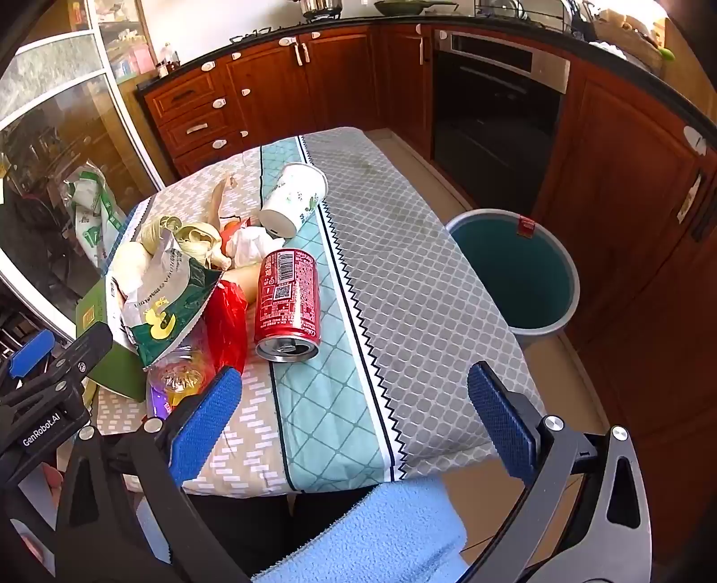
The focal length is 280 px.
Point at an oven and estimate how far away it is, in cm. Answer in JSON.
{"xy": [493, 103], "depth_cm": 58.8}
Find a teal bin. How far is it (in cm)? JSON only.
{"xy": [515, 273], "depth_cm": 45.7}
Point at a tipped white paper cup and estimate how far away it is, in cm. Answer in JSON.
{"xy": [294, 197], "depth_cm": 30.5}
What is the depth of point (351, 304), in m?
0.267
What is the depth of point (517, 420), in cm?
6.7
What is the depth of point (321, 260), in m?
0.309
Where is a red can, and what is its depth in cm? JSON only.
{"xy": [289, 305], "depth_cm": 21.4}
